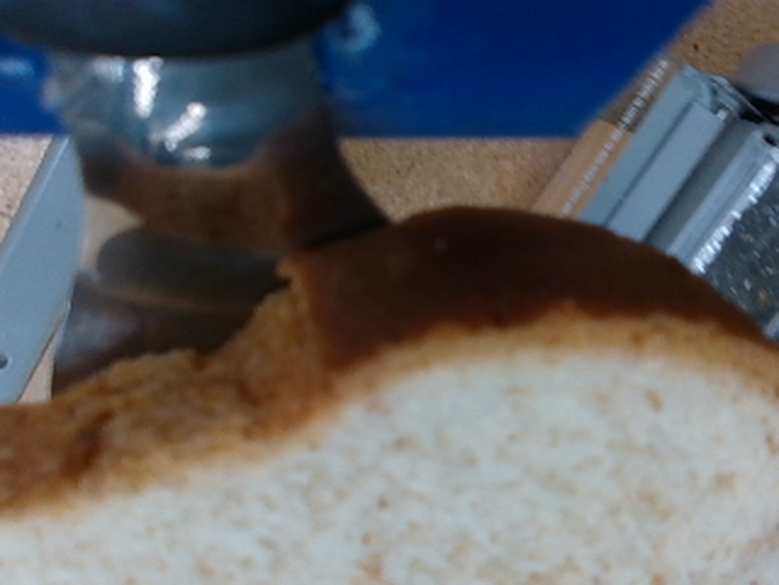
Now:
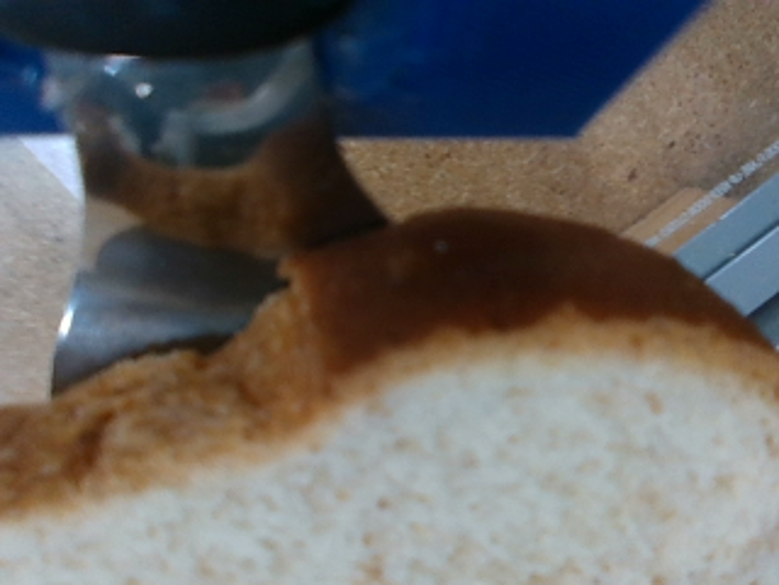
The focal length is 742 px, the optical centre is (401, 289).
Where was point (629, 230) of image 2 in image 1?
[564, 168]
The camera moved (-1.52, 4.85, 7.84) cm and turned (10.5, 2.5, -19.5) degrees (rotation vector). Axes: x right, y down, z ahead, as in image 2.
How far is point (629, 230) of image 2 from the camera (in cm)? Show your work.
In image 1: (564, 168)
Lens distortion: small
With the camera's turn undone = (564, 168) rotated by (-10.5, -2.5, 19.5) degrees = (538, 358)
Shift in y = 358 - 230 = 128 px
Pixels from centre = 358 - 289 = 69 px
Depth = (focal length · move down - pixels from centre · move ahead) / shift = (742 · 4.85 - 69 · 7.84) / 128 = (3598.7 - 540.96) / 128 = 3057.74 / 128 = 23.9 cm
